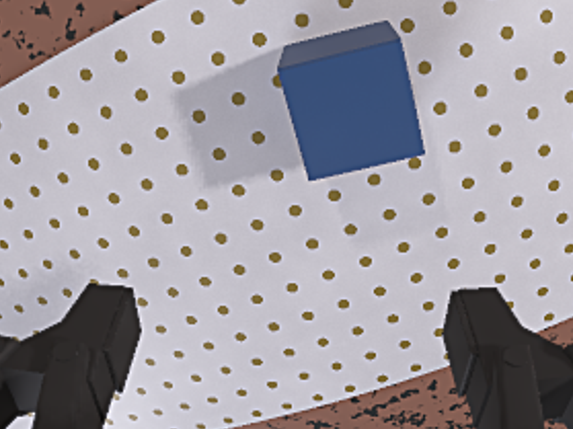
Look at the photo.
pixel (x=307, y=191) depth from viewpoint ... 23.4 centimetres
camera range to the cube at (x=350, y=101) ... 17.5 centimetres
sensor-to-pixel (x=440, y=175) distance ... 22.7 centimetres
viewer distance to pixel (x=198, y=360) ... 28.3 centimetres
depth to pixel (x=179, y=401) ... 29.9 centimetres
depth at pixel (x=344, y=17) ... 20.0 centimetres
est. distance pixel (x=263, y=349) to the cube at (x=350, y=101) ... 14.7 centimetres
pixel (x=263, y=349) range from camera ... 27.6 centimetres
